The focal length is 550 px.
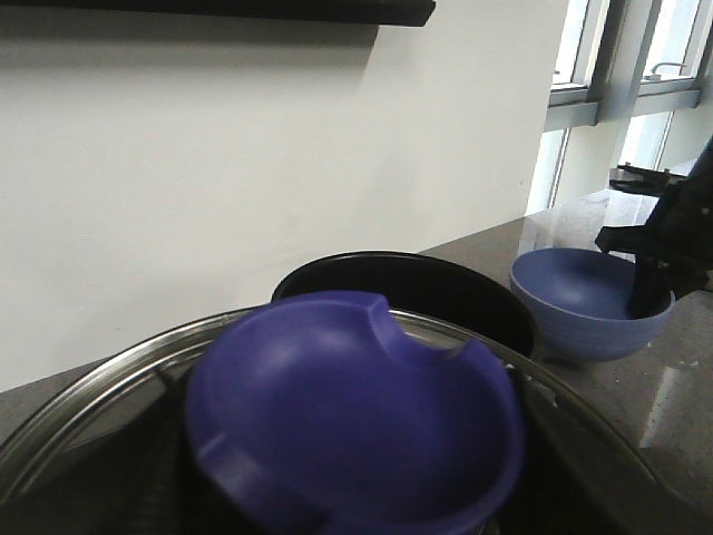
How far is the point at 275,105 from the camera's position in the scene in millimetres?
526

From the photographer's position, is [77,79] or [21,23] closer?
[21,23]

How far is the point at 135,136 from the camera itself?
0.451 meters

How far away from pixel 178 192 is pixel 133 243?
0.196 ft

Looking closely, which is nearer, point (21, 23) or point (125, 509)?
point (125, 509)

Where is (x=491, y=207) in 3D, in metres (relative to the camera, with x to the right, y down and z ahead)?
(0.208, -0.057, 0.847)

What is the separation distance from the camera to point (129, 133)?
44.7 cm

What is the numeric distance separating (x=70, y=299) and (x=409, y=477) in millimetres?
448

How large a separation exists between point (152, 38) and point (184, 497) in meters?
0.421

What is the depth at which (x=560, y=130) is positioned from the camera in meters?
1.646

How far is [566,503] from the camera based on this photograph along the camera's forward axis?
78mm

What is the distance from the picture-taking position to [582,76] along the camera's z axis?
1.566 metres

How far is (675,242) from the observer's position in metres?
0.491

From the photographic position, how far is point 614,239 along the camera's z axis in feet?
1.668

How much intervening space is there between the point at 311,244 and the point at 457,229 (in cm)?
27.1

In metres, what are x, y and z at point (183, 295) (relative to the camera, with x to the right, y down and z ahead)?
(-0.171, 0.050, 0.541)

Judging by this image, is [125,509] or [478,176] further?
[478,176]
